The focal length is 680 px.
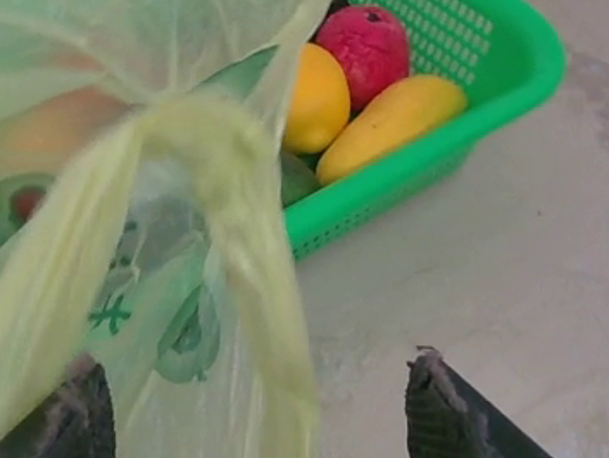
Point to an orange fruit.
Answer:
(56, 121)

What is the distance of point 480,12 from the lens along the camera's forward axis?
1.387 feet

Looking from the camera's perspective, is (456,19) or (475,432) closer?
(475,432)

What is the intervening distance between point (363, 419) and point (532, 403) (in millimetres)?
87

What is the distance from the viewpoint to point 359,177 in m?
0.319

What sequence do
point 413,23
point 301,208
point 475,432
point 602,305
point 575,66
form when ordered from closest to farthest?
point 475,432
point 301,208
point 602,305
point 413,23
point 575,66

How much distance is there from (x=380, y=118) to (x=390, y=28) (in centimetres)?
7.6

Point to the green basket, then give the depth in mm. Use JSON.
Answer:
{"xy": [513, 45], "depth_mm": 407}

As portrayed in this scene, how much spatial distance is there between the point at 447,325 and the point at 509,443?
0.313m

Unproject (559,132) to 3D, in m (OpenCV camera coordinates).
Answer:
(0.179, -0.069, 0.485)

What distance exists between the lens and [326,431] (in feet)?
1.123

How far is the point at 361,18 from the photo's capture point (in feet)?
1.448

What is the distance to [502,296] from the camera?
399 mm

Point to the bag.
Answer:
[49,11]

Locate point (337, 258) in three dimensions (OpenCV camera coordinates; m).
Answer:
(0.019, 0.017, 0.405)

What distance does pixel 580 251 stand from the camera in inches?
16.62

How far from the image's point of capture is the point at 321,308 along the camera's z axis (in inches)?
15.09

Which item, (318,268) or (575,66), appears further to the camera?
(575,66)

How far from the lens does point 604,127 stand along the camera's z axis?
1.615 ft
